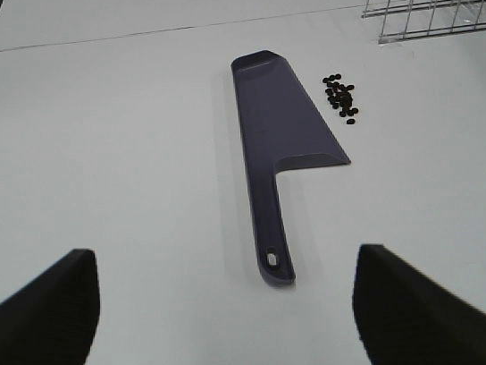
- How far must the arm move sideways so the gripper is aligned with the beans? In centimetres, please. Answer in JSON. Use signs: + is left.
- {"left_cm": -14.3}
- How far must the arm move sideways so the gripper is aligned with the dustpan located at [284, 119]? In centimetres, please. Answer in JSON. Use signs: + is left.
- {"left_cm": -7.4}
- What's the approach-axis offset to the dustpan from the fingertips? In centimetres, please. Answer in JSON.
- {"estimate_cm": 38.5}
